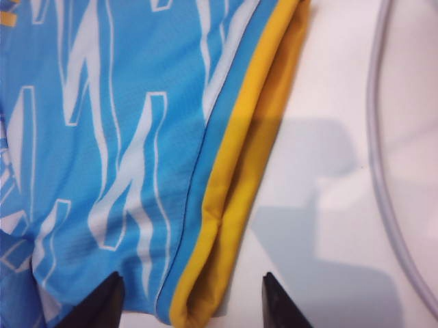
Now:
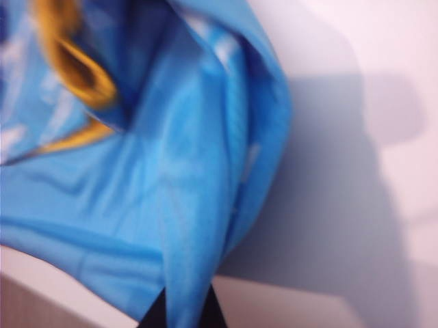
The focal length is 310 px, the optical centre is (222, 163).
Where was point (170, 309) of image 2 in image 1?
on the gripper
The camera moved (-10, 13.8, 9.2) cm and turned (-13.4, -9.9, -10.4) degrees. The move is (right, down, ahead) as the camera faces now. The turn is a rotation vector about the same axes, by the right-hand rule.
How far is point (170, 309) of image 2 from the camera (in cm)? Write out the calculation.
Match in image 1: it moves with the camera, so can't triangulate
Depth by eye ≈ 8.0 cm
